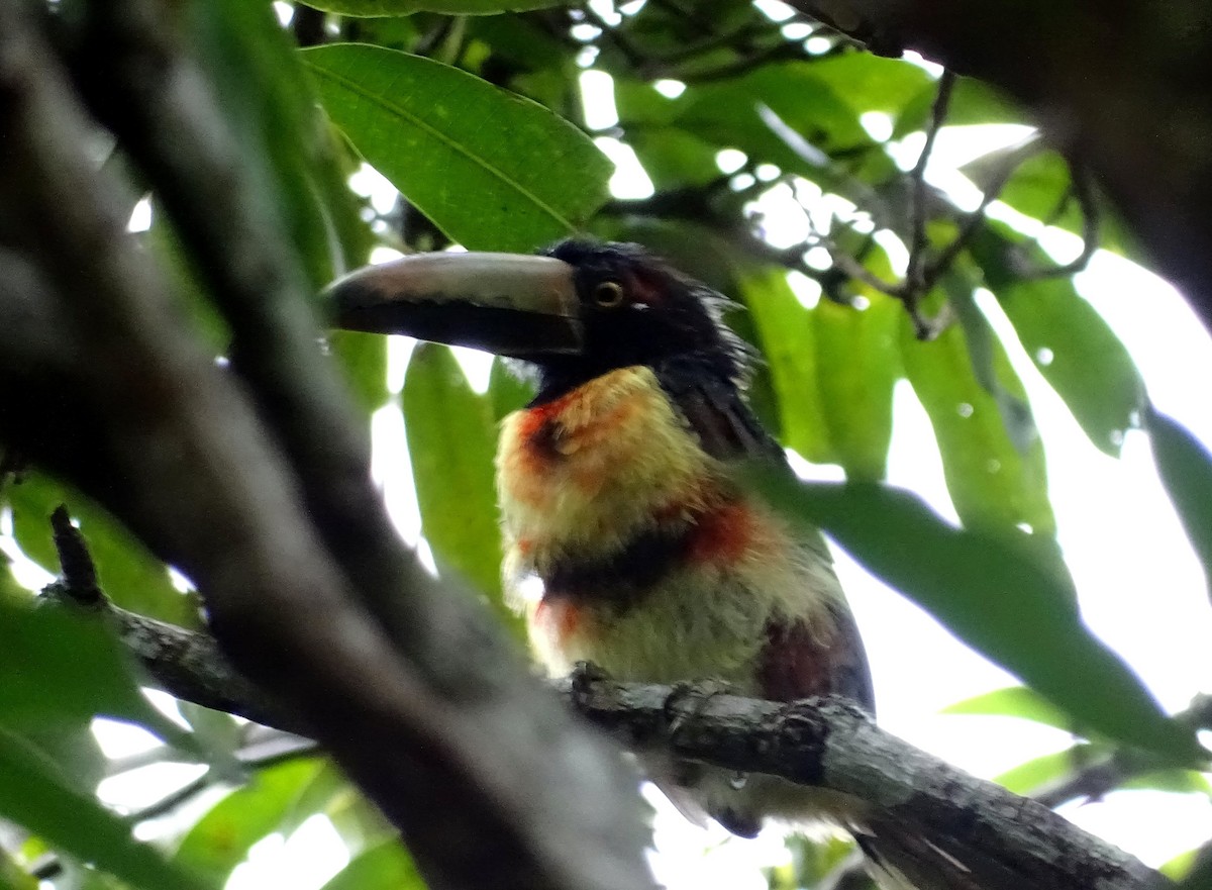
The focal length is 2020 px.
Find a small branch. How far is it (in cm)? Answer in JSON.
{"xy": [919, 191], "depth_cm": 95.1}
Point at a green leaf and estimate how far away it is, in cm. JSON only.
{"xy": [992, 606], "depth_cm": 55.8}
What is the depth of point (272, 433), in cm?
49.9
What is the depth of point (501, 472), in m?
1.036
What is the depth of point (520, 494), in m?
1.019
